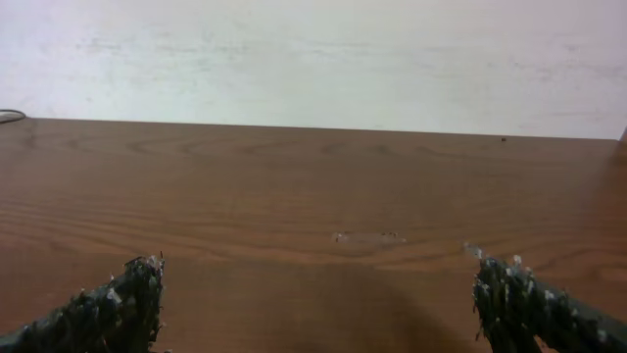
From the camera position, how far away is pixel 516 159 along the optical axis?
0.521 metres

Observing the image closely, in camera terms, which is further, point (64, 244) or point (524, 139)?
point (524, 139)

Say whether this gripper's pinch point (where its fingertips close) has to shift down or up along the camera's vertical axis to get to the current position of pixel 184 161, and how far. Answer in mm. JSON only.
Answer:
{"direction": "up", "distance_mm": 57}

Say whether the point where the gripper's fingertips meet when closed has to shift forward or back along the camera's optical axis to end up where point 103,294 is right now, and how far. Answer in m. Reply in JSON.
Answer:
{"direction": "back", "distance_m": 0.024}

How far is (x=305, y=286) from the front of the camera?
0.297m

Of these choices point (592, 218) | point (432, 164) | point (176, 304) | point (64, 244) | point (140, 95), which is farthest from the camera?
point (140, 95)

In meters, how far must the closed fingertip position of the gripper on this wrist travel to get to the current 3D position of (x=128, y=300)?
0.048

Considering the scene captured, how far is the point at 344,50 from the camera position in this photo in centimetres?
54.2

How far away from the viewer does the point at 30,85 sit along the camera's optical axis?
2.003ft

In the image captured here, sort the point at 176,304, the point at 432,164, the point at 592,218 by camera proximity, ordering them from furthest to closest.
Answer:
the point at 432,164
the point at 592,218
the point at 176,304

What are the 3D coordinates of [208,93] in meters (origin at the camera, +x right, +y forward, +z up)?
(-0.192, 0.596, 0.153)

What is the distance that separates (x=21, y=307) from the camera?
27.3 cm

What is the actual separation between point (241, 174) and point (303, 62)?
23.2 centimetres

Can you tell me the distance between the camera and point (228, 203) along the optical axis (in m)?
0.408

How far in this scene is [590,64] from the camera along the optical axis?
1.729ft

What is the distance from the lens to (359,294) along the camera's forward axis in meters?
0.291

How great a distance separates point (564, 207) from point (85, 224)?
23.44 inches

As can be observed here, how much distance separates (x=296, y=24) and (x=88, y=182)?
398mm

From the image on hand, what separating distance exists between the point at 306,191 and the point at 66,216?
295 mm

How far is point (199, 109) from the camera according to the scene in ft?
2.010

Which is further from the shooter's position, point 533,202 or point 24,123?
point 24,123

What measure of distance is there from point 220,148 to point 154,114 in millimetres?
193

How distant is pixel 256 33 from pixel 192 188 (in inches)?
11.28

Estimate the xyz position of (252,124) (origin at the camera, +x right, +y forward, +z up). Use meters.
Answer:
(-0.114, 0.621, 0.100)

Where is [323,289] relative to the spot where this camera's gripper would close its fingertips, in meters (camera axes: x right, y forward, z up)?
(0.012, 0.201, -0.072)

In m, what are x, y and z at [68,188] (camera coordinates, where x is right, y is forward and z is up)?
(-0.330, 0.428, -0.019)

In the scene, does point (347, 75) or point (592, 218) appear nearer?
point (592, 218)
